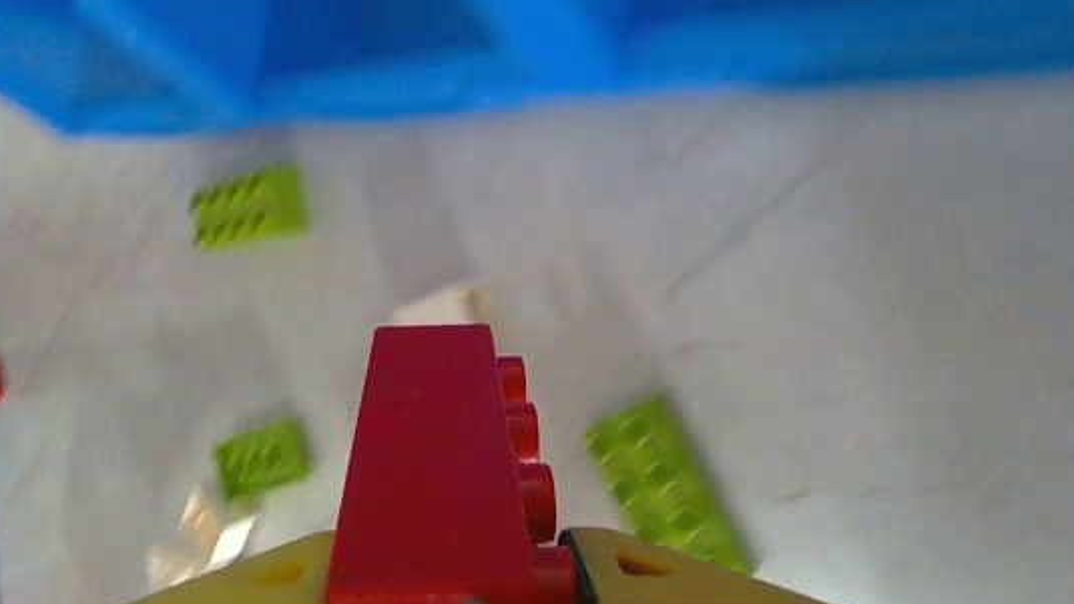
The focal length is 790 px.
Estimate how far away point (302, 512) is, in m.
0.394
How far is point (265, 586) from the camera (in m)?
0.075
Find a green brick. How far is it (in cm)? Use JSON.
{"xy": [655, 478], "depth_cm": 25.6}
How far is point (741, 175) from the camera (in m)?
0.241
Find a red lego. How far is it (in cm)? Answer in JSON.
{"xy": [446, 602], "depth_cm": 6.8}
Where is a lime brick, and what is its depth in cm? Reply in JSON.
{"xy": [253, 207], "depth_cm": 36.4}
